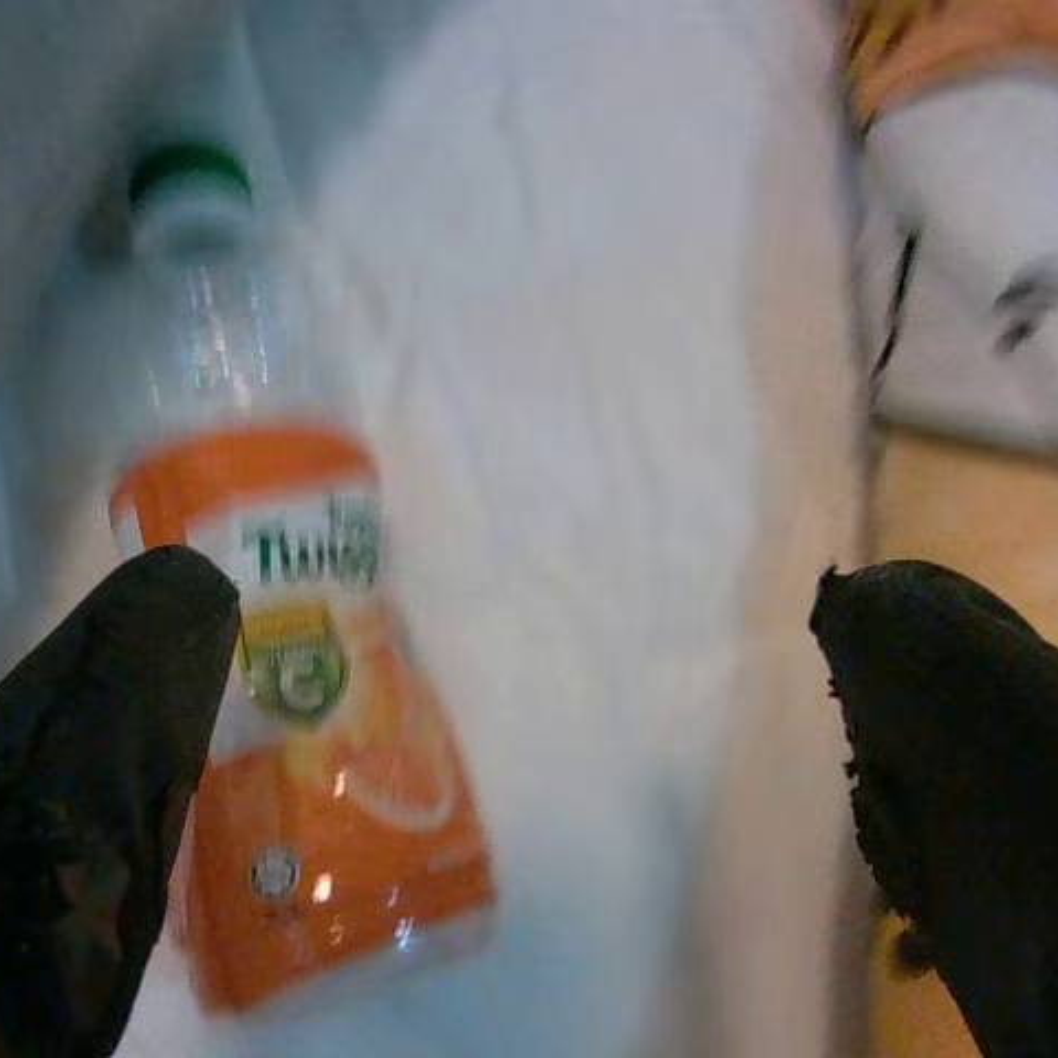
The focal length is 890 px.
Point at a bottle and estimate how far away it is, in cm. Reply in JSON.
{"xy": [338, 865], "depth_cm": 15.5}
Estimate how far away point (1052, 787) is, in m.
0.065
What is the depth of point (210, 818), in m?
0.157
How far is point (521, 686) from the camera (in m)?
0.214
